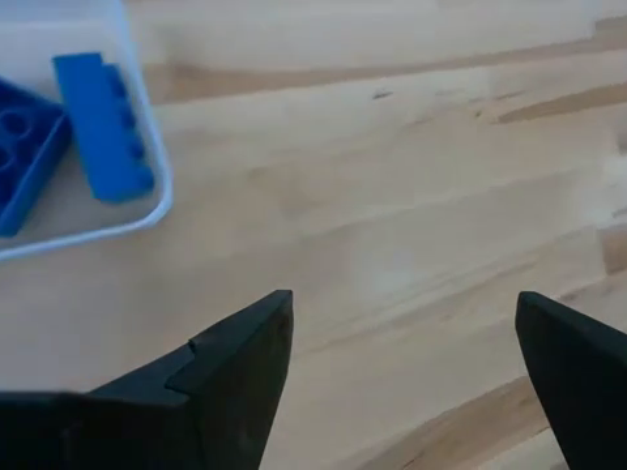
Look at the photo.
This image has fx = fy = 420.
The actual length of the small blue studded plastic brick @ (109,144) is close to 2.6 inches.
